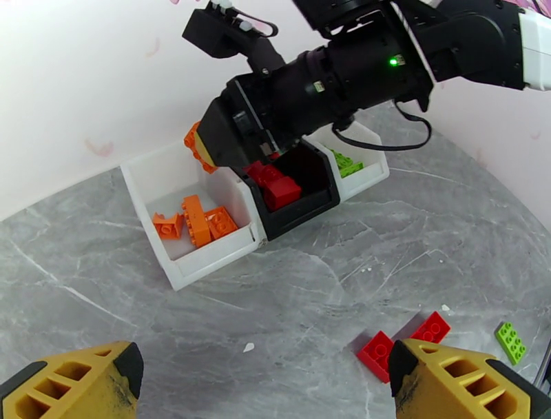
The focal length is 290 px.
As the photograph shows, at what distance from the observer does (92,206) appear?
399 mm

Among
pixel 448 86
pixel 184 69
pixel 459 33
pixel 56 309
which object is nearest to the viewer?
pixel 459 33

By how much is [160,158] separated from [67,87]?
0.23 m

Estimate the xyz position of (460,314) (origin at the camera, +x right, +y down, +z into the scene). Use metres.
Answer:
(0.254, 0.125, 0.294)

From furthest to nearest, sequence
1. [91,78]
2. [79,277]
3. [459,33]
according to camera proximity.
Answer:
1. [91,78]
2. [79,277]
3. [459,33]

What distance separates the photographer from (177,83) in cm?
46.1

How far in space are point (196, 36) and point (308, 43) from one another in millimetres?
443

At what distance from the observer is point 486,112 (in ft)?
1.72

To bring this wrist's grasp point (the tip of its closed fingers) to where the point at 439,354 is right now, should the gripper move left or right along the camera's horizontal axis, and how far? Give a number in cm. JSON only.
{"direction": "right", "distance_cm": 5.2}

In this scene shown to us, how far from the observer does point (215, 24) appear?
0.19 m

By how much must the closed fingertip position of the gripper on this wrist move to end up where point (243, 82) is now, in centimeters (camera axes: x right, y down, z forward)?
(-1.9, -14.5, 9.7)

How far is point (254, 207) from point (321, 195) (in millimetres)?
100

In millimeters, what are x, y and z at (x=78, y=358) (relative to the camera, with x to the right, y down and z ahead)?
(-60, 44, 67)

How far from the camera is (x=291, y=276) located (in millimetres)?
336

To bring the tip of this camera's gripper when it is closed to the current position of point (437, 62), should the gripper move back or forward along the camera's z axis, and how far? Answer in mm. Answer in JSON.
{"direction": "forward", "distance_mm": 32}

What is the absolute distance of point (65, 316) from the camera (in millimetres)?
272

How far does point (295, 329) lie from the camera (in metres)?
0.29

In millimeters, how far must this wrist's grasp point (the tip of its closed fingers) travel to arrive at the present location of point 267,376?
195

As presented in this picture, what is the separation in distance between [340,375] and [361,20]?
308 mm

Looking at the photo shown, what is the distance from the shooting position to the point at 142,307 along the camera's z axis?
11.68 inches

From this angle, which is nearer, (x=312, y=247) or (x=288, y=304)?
(x=288, y=304)

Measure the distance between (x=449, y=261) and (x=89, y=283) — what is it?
496 mm

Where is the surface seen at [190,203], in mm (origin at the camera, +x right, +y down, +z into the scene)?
(-98, -19, 360)

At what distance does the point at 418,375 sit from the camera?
2.71 inches

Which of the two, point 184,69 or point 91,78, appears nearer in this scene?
point 91,78

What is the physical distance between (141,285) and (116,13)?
41.6cm

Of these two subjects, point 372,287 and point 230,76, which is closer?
point 372,287
